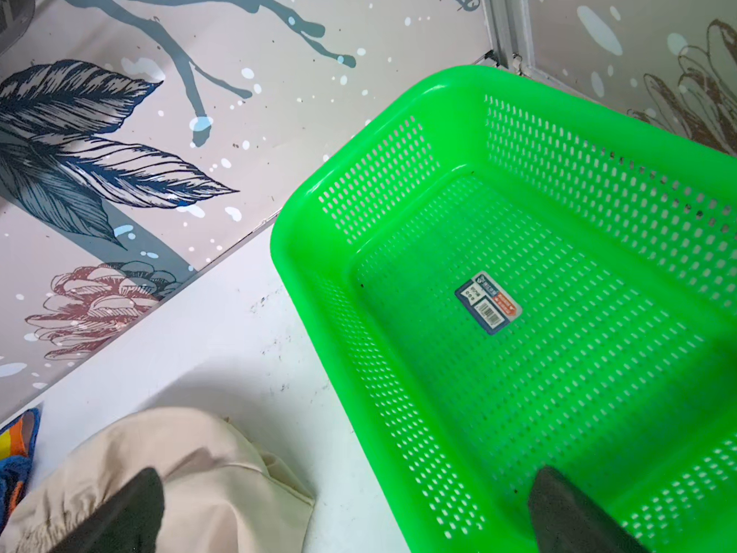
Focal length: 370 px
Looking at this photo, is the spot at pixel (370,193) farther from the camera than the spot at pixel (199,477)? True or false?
true
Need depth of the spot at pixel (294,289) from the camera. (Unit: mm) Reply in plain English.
Depth: 323 millimeters.
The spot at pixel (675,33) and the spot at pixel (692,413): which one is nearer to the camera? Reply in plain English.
The spot at pixel (692,413), by the look of it.
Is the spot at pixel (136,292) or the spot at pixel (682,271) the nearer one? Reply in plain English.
Looks like the spot at pixel (682,271).
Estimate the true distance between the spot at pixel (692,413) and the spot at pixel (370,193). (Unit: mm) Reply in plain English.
Best guess: 308 millimeters.
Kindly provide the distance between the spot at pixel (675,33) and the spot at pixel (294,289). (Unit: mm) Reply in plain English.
I get 378 millimeters.
